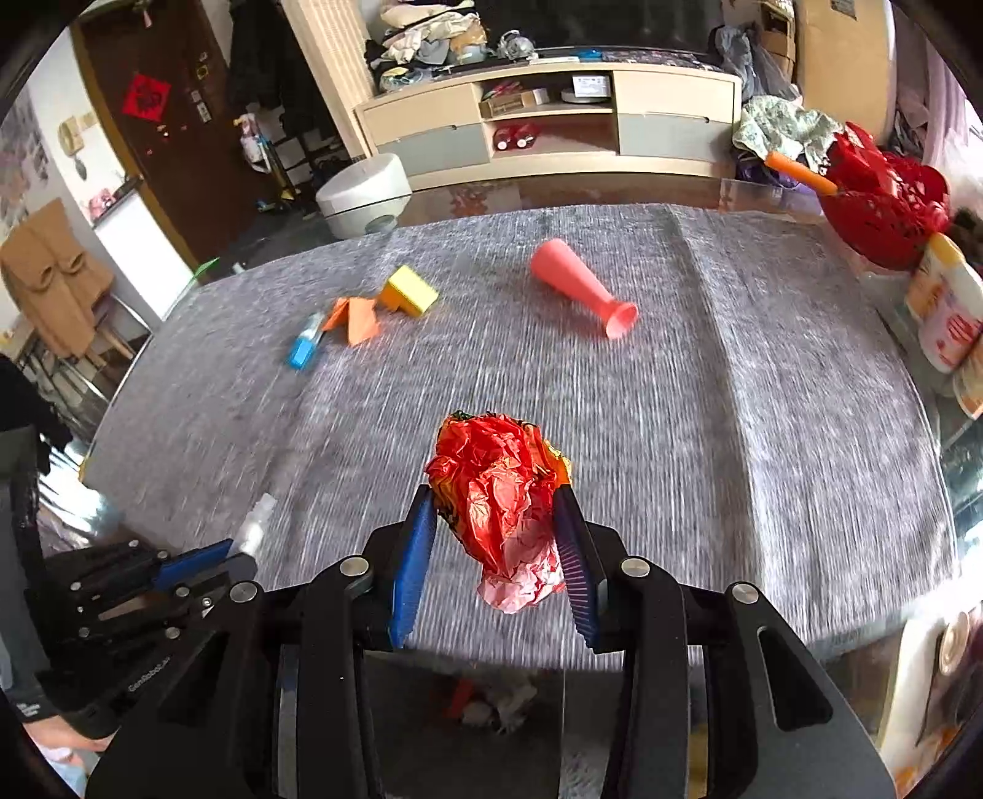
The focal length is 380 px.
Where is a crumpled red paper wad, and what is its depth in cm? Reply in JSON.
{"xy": [498, 486], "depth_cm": 10.6}
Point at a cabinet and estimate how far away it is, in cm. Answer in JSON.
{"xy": [553, 129], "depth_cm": 133.1}
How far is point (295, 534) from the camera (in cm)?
21.1
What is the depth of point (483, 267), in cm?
32.6
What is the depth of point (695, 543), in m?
0.163
